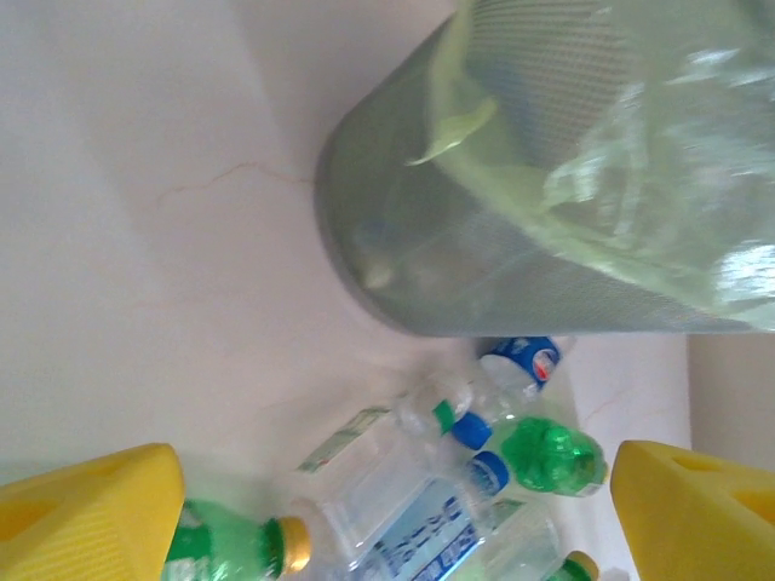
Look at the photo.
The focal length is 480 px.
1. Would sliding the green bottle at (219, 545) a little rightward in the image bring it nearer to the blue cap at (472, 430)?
yes
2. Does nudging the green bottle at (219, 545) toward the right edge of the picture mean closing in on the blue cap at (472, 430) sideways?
yes
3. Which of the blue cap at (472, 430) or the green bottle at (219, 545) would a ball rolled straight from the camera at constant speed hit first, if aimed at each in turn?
the green bottle
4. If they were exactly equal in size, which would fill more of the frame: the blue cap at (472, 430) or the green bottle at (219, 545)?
the green bottle
